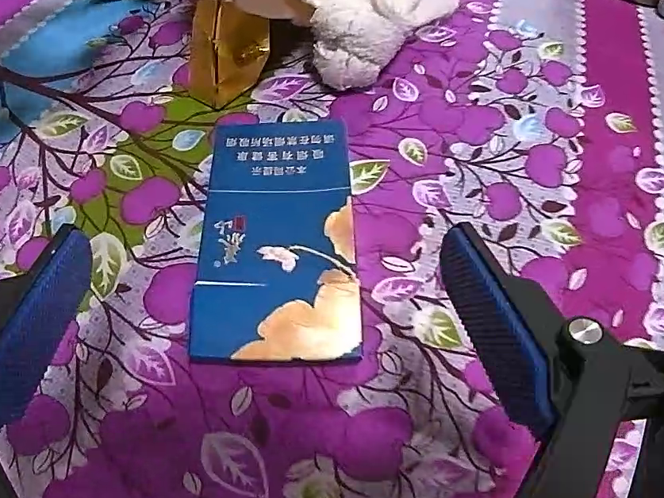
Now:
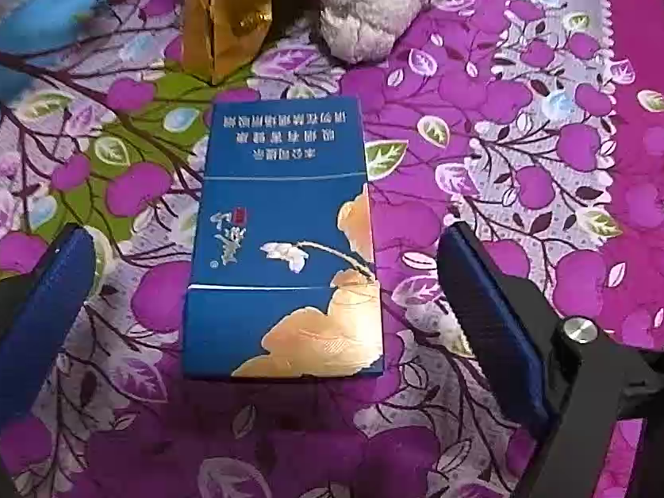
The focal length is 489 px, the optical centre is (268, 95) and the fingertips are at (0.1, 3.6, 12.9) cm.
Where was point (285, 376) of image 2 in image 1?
[278, 360]
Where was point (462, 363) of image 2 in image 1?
[433, 353]
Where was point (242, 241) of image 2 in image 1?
[241, 245]
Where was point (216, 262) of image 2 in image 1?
[218, 262]
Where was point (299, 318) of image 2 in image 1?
[290, 310]
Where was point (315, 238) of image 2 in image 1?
[305, 242]
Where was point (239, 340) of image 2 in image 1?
[237, 328]
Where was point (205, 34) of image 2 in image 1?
[210, 64]
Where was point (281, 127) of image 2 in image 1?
[276, 147]
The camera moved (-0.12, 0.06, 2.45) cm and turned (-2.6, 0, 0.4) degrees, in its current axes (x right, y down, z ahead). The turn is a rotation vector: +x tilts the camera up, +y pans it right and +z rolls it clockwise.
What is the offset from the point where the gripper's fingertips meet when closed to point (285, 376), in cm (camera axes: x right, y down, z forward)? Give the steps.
In image 1: (278, 360)
Lens distortion: too large to triangulate
Depth ~ 11.3 cm
Right of the camera ~ 0.5 cm
Down from the camera ~ 7.4 cm
From the fingertips = (right, down, depth) - fingertips = (0.5, 7.4, 11.3) - (0.1, 3.6, 12.9) = (0.4, 3.8, -1.6) cm
Would the fingertips close on that exact spot? no
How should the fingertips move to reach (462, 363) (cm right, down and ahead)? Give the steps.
In image 1: (433, 353)
Lens distortion: too large to triangulate
Depth ~ 11.8 cm
Right of the camera ~ 5.6 cm
Down from the camera ~ 7.8 cm
From the fingertips = (right, down, depth) - fingertips = (5.6, 7.8, 11.8) - (0.1, 3.6, 12.9) = (5.5, 4.2, -1.1) cm
Would the fingertips close on that exact spot? no
